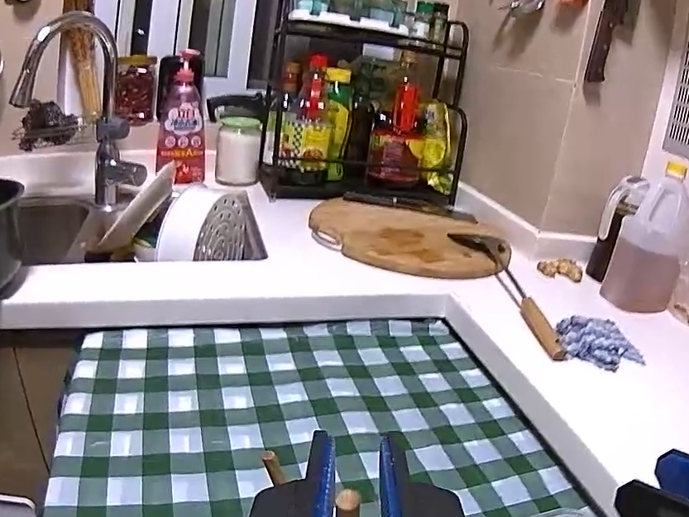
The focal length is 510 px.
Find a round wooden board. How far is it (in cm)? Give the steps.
Pixel: (400, 241)
Edge pixels: (310, 226), (483, 254)
Span in the image = sqrt((483 - 310)**2 + (254 - 226)**2) = 175 px
Real span ~ 28.3 cm
Distance from the camera = focal length * real span / span in the image = 510 * 28.3 / 175 = 82.5 cm
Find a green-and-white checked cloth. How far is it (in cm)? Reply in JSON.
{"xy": [171, 416], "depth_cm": 47.1}
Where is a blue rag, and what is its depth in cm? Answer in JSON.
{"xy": [594, 342], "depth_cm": 57.2}
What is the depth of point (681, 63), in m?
0.696
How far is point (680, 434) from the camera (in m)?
0.462
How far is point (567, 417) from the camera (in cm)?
46.9
